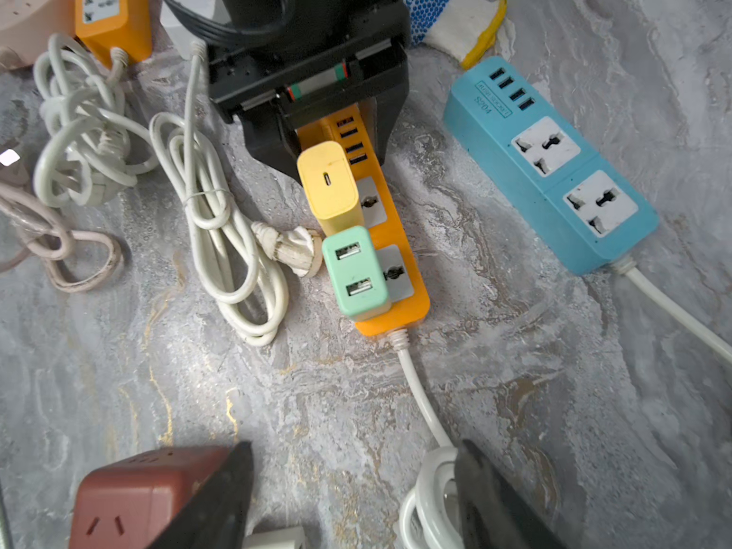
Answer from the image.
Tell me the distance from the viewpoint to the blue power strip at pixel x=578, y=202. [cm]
Maybe 20.7 cm.
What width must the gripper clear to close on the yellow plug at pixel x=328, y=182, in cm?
About 2.8 cm across.
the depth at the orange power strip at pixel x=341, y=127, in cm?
About 22.2 cm.
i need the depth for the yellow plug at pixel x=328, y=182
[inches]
7.0 in.
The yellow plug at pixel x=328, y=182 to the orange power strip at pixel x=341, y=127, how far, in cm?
approx 6.5 cm
